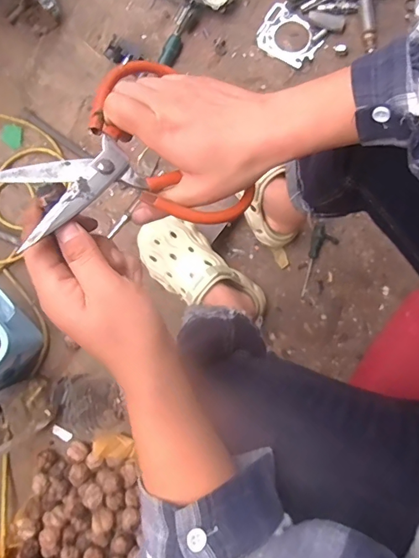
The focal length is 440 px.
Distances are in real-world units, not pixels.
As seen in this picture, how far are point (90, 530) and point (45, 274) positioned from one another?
717 mm

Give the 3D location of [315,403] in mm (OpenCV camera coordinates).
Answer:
(92, 107, 390)

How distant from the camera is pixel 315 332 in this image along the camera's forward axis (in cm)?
81.3

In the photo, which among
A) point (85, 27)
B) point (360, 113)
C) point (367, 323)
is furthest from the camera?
point (85, 27)

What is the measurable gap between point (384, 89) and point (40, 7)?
852 mm

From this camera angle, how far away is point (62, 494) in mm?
847

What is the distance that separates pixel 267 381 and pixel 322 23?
2.415ft

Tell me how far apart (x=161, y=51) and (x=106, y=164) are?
2.157ft

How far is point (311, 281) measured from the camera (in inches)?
32.34

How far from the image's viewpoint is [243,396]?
0.373 metres

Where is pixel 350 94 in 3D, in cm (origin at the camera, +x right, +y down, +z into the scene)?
(9.7, -12.8, 28.6)

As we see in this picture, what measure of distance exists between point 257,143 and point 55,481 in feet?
2.566

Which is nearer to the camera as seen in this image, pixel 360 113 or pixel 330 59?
pixel 360 113

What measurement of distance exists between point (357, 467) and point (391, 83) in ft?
0.986

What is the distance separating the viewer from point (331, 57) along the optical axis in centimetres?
81.9

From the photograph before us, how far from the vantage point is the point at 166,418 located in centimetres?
29.1

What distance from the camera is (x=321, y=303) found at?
81.6cm

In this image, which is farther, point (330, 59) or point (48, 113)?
point (48, 113)

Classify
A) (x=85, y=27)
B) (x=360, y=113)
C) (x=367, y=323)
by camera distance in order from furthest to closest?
(x=85, y=27) > (x=367, y=323) > (x=360, y=113)

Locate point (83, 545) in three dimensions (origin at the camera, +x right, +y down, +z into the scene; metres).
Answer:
(-0.220, 0.466, 0.850)

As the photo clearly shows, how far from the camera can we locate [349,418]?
39.3 centimetres

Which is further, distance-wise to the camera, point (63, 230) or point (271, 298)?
point (271, 298)

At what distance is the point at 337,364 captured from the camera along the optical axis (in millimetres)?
806
